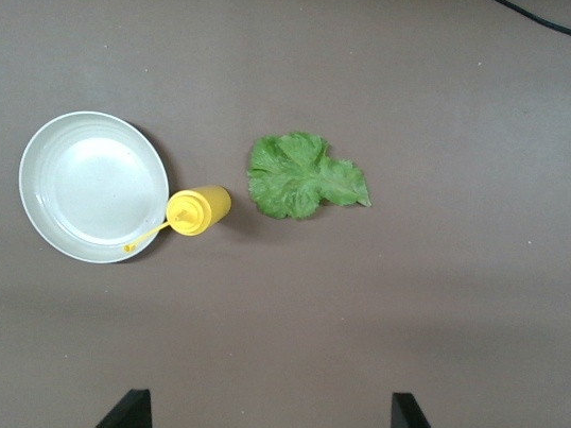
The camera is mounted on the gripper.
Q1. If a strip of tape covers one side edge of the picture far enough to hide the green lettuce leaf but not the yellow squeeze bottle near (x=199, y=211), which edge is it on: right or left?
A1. right

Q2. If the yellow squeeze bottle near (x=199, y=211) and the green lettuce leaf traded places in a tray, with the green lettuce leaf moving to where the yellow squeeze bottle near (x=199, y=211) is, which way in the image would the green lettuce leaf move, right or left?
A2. left

